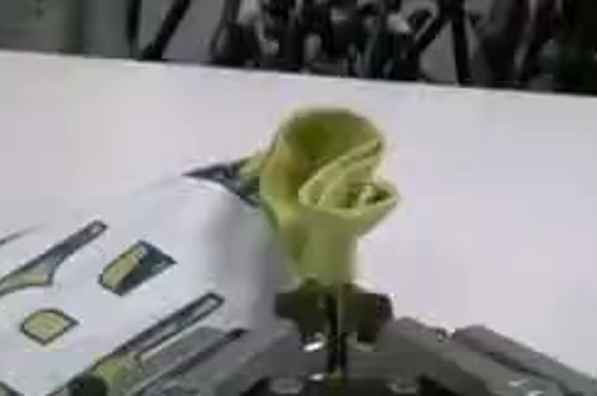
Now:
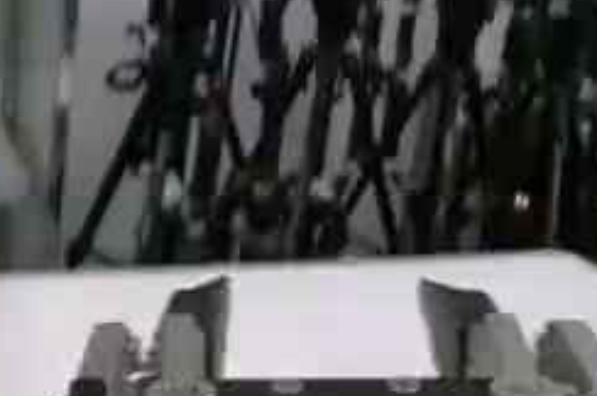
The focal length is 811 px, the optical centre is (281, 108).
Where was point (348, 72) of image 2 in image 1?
out of view
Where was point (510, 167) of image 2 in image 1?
[596, 21]
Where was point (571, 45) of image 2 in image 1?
out of view
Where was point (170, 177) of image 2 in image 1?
out of view
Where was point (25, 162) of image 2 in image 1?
out of view
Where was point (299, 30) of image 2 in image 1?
out of view
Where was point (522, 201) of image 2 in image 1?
out of view
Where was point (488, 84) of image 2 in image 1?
out of view
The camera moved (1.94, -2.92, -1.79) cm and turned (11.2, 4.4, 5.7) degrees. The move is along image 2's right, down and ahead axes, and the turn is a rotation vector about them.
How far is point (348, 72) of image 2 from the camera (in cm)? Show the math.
In image 1: out of view, so can't triangulate
Estimated depth ≈ 142.5 cm
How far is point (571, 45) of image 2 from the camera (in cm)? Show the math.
In image 1: out of view, so can't triangulate
Estimated depth ≈ 160.1 cm
